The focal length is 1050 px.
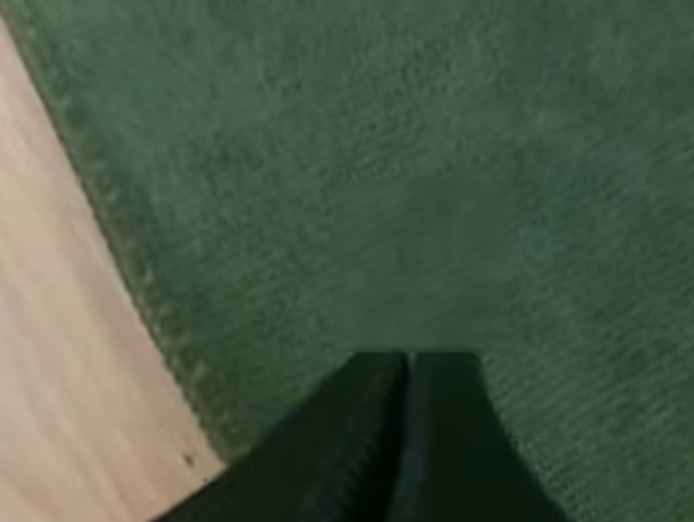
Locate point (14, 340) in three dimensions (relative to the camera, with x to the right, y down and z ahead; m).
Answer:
(-0.052, 0.012, 0.179)

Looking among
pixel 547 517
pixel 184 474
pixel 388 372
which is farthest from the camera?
pixel 184 474

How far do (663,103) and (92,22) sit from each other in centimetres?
10.2

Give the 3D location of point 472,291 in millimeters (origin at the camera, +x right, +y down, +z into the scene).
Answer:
(22, 5, 183)

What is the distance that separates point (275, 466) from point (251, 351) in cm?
8.4

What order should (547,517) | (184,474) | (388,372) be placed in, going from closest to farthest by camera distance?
(547,517)
(388,372)
(184,474)

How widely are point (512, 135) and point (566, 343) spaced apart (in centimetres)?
3.8

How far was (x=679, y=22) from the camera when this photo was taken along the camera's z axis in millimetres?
190

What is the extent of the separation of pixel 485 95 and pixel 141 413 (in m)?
0.079

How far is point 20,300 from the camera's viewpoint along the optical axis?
180 millimetres

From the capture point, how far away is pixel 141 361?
18.0 cm

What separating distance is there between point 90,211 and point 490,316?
69 mm

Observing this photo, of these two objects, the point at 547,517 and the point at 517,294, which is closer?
the point at 547,517

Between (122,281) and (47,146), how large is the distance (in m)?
0.026

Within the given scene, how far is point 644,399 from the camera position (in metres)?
0.184

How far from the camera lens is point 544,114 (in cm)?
18.7

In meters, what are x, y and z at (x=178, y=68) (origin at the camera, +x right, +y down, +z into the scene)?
(-0.028, -0.033, 0.182)

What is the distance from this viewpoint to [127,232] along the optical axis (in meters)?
0.179

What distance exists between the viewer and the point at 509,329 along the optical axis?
183 mm

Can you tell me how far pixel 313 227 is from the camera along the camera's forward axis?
181 mm

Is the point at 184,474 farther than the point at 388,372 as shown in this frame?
Yes

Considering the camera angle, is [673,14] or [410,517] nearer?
[410,517]

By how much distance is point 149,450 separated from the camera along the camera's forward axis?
17.9cm
